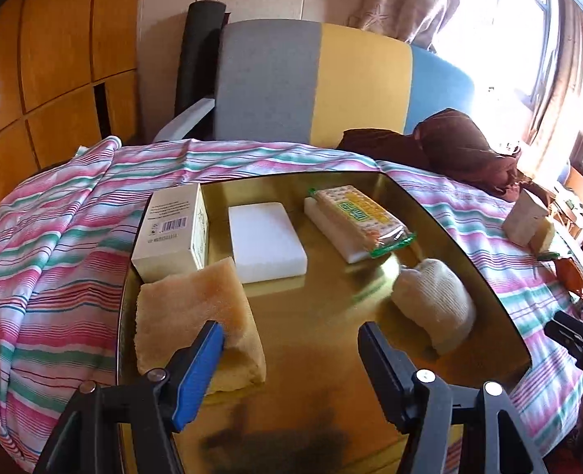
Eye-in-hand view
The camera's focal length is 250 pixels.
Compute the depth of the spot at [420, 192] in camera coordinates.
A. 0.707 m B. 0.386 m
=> B.
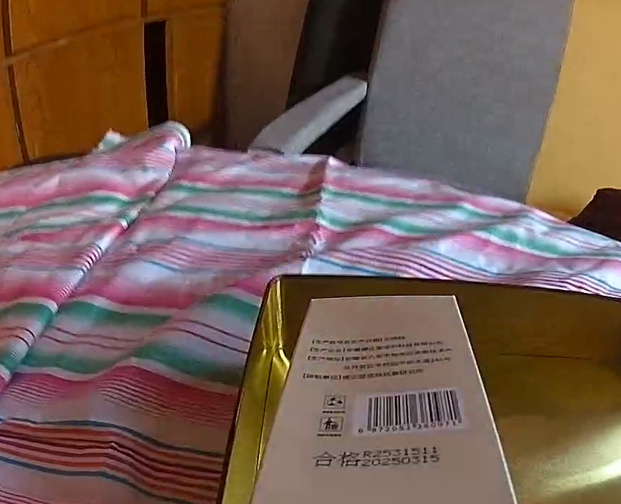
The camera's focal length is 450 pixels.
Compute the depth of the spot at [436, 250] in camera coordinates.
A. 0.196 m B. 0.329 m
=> B.
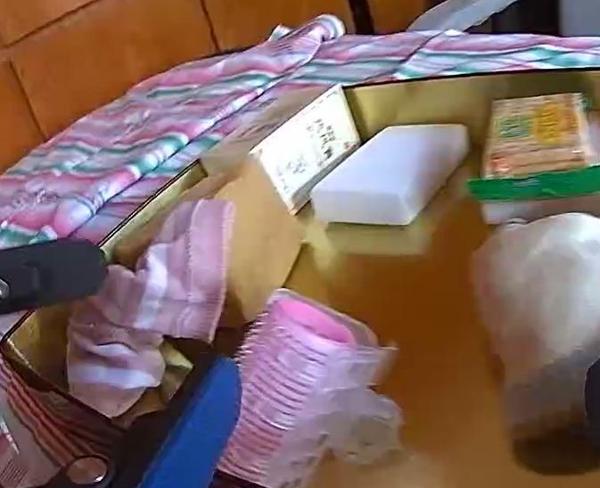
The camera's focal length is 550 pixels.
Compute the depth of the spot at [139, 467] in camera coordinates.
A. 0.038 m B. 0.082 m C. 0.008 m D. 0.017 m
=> B.
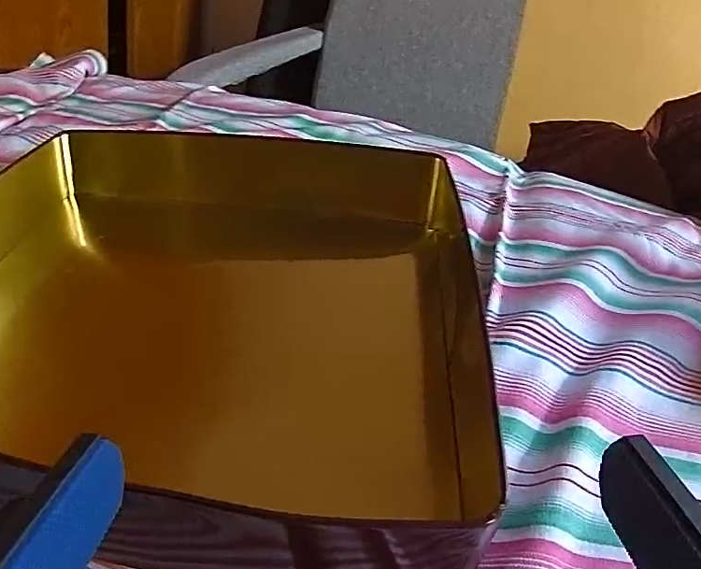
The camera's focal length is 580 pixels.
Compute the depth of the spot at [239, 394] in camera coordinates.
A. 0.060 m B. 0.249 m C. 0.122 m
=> B.
